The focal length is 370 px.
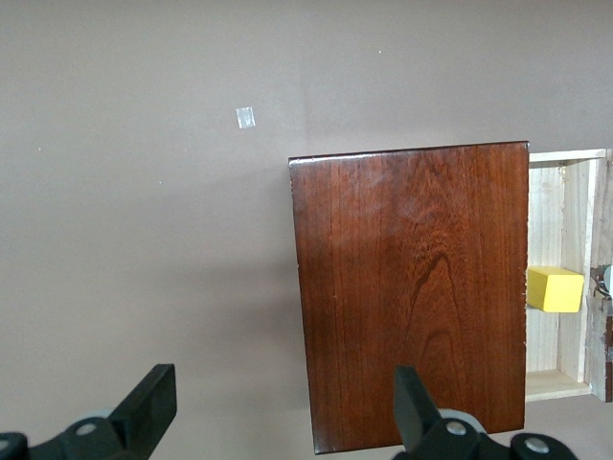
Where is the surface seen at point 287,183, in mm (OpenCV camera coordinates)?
(-34, -80, 588)

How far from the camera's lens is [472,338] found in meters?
0.422

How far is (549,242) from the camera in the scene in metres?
0.505

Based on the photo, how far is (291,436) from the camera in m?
0.657

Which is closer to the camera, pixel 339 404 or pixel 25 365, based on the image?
pixel 339 404

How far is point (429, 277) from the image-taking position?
0.407 metres

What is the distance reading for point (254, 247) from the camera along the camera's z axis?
0.601 metres

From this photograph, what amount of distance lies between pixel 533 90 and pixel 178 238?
61.4cm

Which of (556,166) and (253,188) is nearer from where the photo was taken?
(556,166)

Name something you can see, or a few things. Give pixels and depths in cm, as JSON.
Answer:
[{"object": "block", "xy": [554, 289], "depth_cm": 45.9}, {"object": "drawer", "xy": [560, 383], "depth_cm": 50.1}, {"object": "box", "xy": [412, 288], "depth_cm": 40.8}]

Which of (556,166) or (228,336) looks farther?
(228,336)

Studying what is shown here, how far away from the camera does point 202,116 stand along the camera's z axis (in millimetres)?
564

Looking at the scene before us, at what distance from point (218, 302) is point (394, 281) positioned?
1.060 ft

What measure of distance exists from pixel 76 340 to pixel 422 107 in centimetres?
67.6

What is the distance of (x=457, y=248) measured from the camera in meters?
0.403

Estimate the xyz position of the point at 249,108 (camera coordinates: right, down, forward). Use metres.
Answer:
(-0.092, -0.191, 0.566)

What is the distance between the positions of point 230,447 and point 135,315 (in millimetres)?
287

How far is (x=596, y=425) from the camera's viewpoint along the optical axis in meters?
0.693
